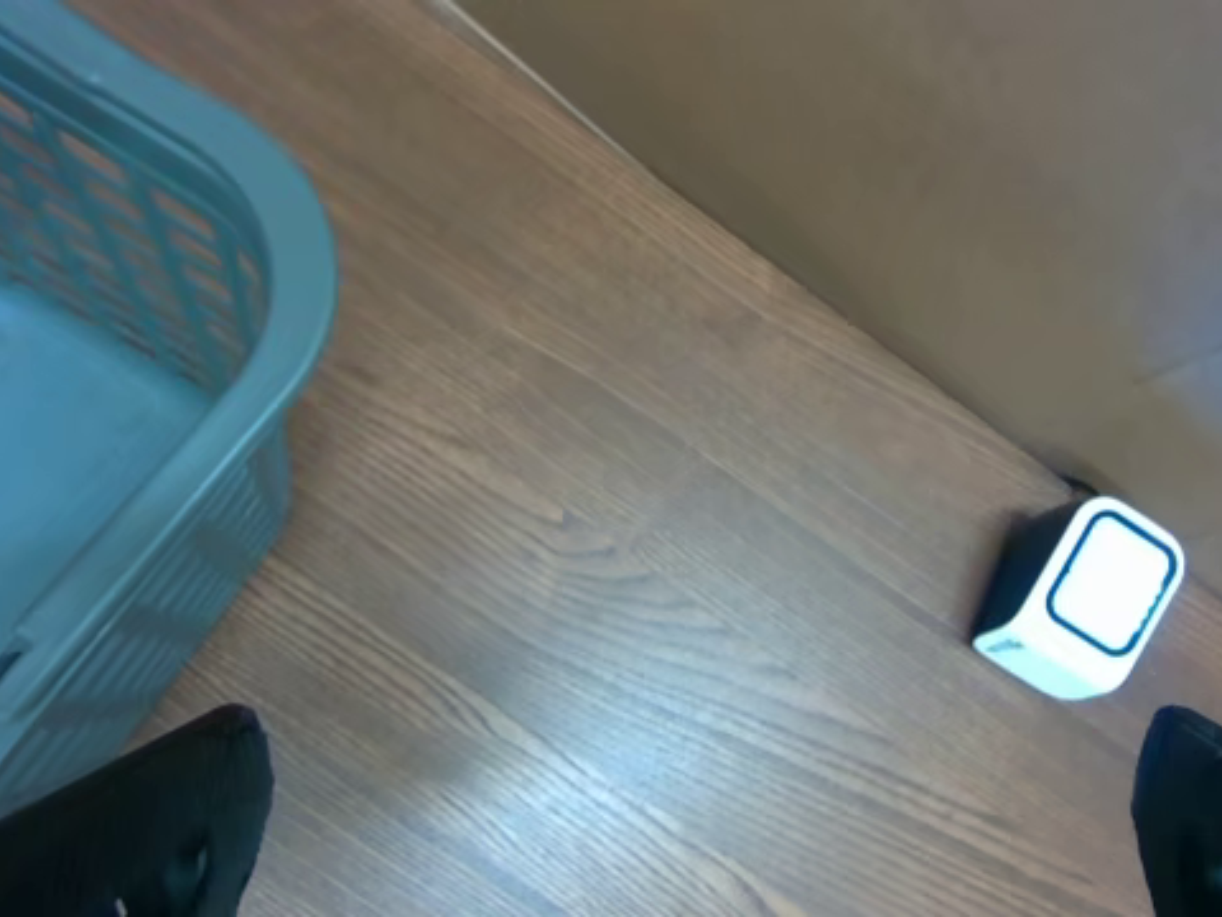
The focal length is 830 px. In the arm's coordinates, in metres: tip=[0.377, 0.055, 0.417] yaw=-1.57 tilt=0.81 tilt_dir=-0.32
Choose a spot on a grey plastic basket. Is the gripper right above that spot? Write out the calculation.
Grey plastic basket: pixel (87, 202)
Going straight down, the gripper lands at: (455, 724)
Offset right in the image ≈ -0.168 m
Offset up in the image ≈ 0.192 m
Image right, in the arm's axes = (cos(yaw), sin(yaw)) = (cos(-1.57), sin(-1.57)) = (0.001, -1.000)
Image up, in the arm's axes = (-sin(yaw), cos(yaw)) = (1.000, 0.001)
Move = offset right × image right + offset up × image up = -0.168 × (0.001, -1.000) + 0.192 × (1.000, 0.001) = (0.192, 0.168) m
New position = tip + move = (0.377, 0.055) + (0.192, 0.168) = (0.569, 0.223) m
Distance to move = √(0.192² + 0.168²) = 0.255 m
Lined up (within 0.02 m)? 0.255 ≥ 0.02, so no
